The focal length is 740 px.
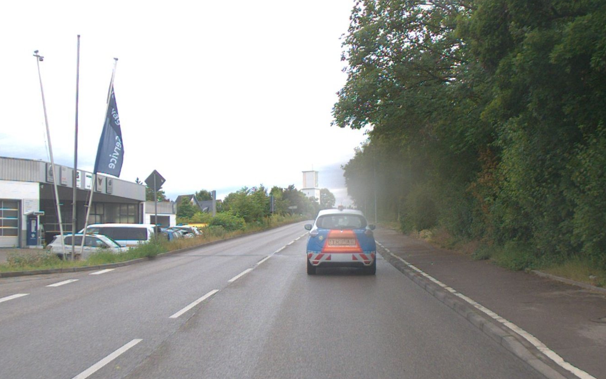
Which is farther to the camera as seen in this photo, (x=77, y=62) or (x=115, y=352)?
(x=77, y=62)

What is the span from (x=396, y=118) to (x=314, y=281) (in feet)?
25.0

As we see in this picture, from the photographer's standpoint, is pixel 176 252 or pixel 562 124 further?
pixel 176 252

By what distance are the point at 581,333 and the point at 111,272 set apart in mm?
13200

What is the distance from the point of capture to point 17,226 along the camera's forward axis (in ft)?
160

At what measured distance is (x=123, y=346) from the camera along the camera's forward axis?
8459 mm

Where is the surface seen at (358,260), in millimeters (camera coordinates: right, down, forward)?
(1287, 1559, 17122)

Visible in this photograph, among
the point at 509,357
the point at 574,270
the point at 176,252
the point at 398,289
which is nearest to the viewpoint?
the point at 509,357

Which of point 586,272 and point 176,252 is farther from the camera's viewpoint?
point 176,252

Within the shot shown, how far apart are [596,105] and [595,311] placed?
414 centimetres

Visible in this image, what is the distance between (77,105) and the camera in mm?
24051

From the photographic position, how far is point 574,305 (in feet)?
34.9

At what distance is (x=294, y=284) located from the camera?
16505 mm

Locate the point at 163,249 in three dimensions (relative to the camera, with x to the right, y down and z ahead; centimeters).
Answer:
(-499, 204, 2673)

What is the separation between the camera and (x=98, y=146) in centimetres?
2584

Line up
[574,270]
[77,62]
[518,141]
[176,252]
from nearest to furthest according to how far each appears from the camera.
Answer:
[574,270] < [518,141] < [77,62] < [176,252]

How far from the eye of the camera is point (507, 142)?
59.0 feet

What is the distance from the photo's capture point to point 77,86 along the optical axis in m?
24.0

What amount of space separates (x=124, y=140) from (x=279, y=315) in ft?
54.4

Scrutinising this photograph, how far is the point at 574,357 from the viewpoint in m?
7.35

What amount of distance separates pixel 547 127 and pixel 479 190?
9.09m

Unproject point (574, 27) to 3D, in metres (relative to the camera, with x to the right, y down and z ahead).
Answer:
(4.23, -2.40, 11.54)

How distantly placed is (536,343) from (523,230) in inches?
418
